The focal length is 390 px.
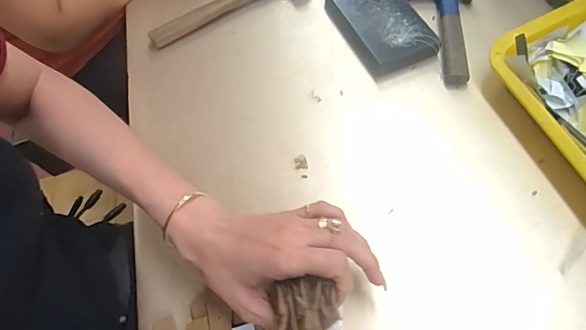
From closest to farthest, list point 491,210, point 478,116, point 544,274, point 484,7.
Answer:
point 544,274 → point 491,210 → point 478,116 → point 484,7

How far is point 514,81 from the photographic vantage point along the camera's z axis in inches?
14.40

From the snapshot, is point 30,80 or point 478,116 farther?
point 478,116

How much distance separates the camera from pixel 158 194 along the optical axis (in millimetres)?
321

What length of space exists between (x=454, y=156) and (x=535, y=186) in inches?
2.94

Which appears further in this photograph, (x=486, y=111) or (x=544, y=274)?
(x=486, y=111)

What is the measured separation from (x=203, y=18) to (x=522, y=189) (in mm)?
413

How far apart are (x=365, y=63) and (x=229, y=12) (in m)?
0.201

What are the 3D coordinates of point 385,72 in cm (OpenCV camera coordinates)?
(10.5, -10.6, 42.7)

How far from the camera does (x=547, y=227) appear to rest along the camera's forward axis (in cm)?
32.7

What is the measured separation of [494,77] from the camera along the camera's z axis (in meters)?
0.405

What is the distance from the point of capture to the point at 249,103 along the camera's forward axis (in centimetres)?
43.7

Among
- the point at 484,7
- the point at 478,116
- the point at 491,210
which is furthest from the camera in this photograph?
the point at 484,7

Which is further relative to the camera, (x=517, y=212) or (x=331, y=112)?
(x=331, y=112)

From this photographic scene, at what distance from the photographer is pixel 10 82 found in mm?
325

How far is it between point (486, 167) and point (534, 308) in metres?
0.127

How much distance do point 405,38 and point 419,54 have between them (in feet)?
0.081

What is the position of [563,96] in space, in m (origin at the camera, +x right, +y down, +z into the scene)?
(0.267, -0.068, 0.360)

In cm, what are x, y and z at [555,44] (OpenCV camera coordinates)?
(26.8, -12.3, 37.0)

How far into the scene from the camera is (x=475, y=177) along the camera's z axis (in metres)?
0.361

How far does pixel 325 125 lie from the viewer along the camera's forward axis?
41.2cm

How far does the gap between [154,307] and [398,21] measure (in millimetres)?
386

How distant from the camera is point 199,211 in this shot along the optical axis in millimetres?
324
